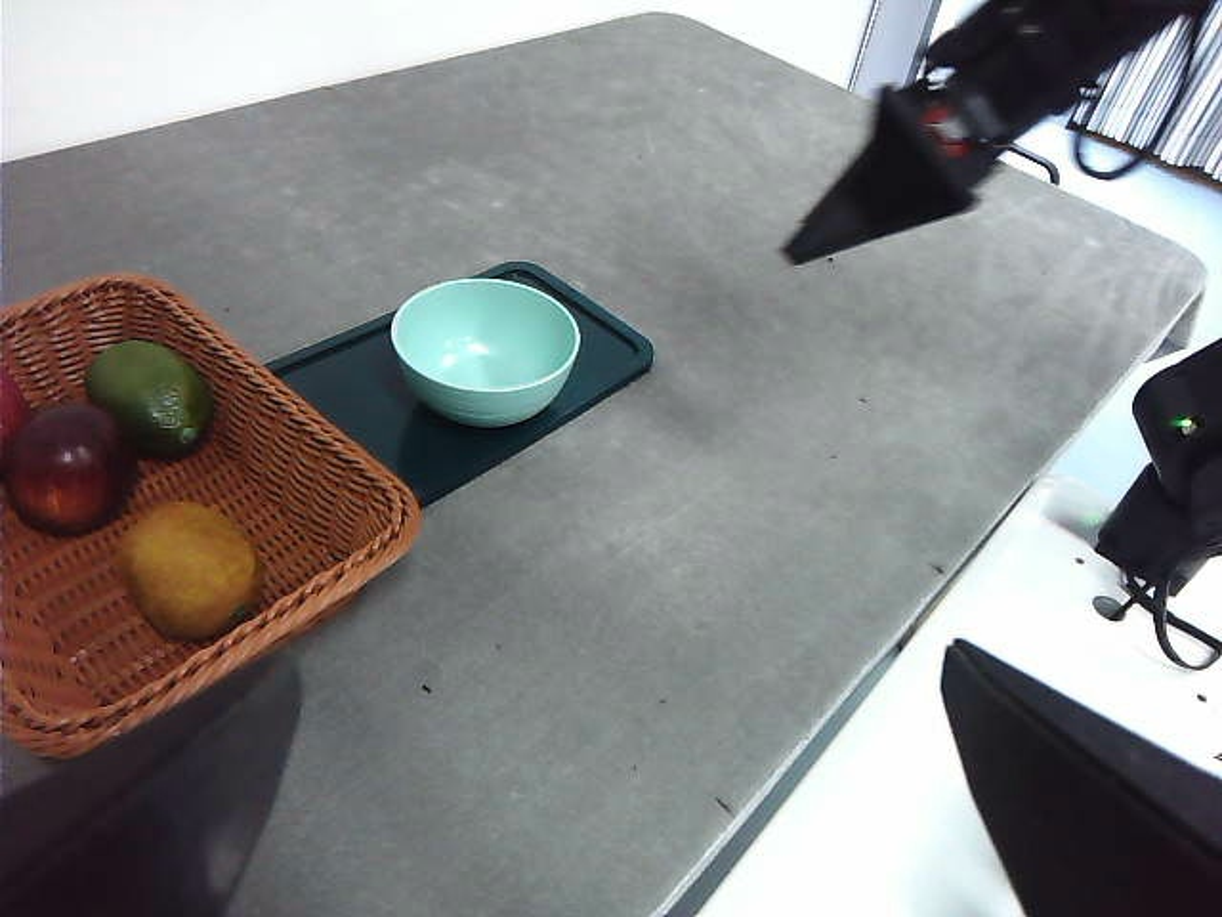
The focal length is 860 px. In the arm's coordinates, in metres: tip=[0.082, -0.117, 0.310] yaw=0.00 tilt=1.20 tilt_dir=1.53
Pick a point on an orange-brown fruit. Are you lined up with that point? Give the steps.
Orange-brown fruit: at (186, 566)
Where the gripper would land if lowered straight down: below the image
Error right in the image ~ -0.188 m
Error up in the image ~ 0.202 m
Image right, in the arm's axes = (cos(yaw), sin(yaw)) = (cos(0.00), sin(0.00)) = (1.000, 0.000)
Image up, in the arm's axes = (-sin(yaw), cos(yaw)) = (0.000, 1.000)
Move = error right * image right + error up * image up = -0.188 * (1.000, 0.000) + 0.202 * (0.000, 1.000) = (-0.188, 0.202) m
New position = tip + move = (0.082, -0.117) + (-0.188, 0.202) = (-0.106, 0.085) m
Length of the move = sqrt((-0.188)**2 + 0.202**2) = 0.276 m
Lined up (within 0.02 m)? 0.276 >= 0.02, so no
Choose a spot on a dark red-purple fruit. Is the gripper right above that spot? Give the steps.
Dark red-purple fruit: at (65, 467)
Where the gripper would land if lowered straight down: below the image
Error right in the image ~ -0.262 m
Error up in the image ~ 0.253 m
Image right, in the arm's axes = (cos(yaw), sin(yaw)) = (cos(0.00), sin(0.00)) = (1.000, 0.000)
Image up, in the arm's axes = (-sin(yaw), cos(yaw)) = (0.000, 1.000)
Move = error right * image right + error up * image up = -0.262 * (1.000, 0.000) + 0.253 * (0.000, 1.000) = (-0.262, 0.253) m
New position = tip + move = (0.082, -0.117) + (-0.262, 0.253) = (-0.180, 0.136) m
Length of the move = sqrt((-0.262)**2 + 0.253**2) = 0.364 m
Lined up (within 0.02 m)? 0.364 >= 0.02, so no
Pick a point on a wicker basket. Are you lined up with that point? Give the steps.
Wicker basket: at (287, 478)
Where the gripper would land if lowered straight down: below the image
Error right in the image ~ -0.169 m
Error up in the image ~ 0.287 m
Image right, in the arm's axes = (cos(yaw), sin(yaw)) = (cos(0.00), sin(0.00)) = (1.000, 0.000)
Image up, in the arm's axes = (-sin(yaw), cos(yaw)) = (0.000, 1.000)
Move = error right * image right + error up * image up = -0.169 * (1.000, 0.000) + 0.287 * (0.000, 1.000) = (-0.169, 0.287) m
New position = tip + move = (0.082, -0.117) + (-0.169, 0.287) = (-0.087, 0.170) m
Length of the move = sqrt((-0.169)**2 + 0.287**2) = 0.333 m
Lined up (within 0.02 m)? 0.333 >= 0.02, so no
